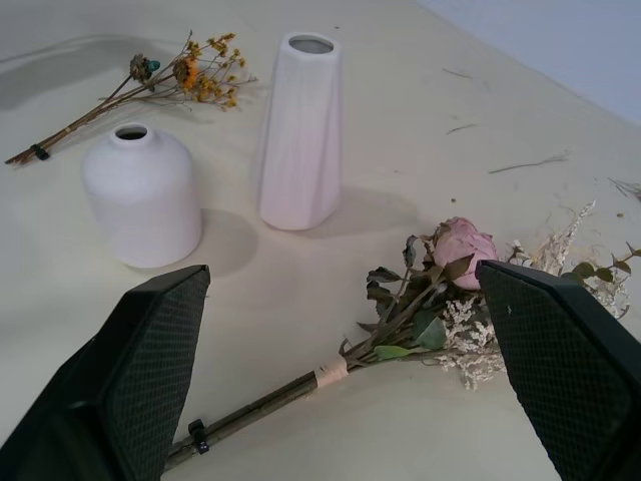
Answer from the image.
Is the surface at (334, 148) less than 0.5 m away from where the picture was taken?
yes
i need the depth for the surface at (198, 424)
0.218 m, roughly.
Estimate the distance from the camera to the surface at (110, 104).
It's 0.411 m away.
Say which is more distant from the camera: the surface at (403, 320) or the surface at (595, 140).
The surface at (595, 140), it's more distant.
Judging from the image, how far is the surface at (595, 140) from the surface at (198, 424)?
I get 0.588 m.
What's the camera depth reading for the surface at (399, 381)?
Maybe 0.266 m.
